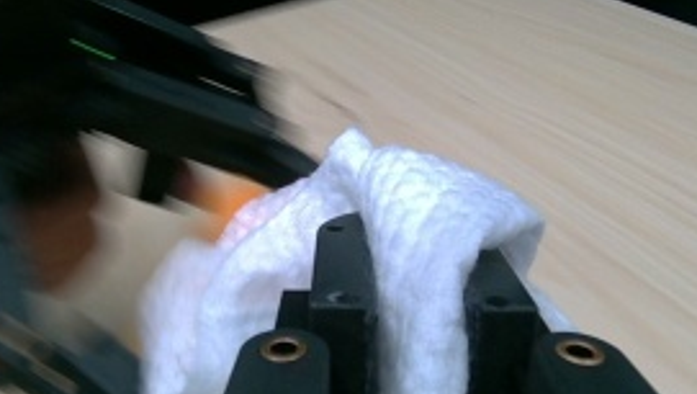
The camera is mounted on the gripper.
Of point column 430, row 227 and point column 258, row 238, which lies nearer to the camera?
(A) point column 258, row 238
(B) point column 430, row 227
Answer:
(B)
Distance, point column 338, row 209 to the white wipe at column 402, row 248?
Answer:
1.2 in
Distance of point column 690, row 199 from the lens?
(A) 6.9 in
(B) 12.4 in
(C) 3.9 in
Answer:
(B)
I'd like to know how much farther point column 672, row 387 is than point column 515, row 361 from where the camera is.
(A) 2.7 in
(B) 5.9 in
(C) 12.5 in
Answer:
(B)
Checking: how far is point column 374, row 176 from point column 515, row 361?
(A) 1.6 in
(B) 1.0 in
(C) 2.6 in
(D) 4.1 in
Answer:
(A)
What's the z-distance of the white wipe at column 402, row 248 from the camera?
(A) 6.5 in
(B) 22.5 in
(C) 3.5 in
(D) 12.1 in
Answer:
(C)
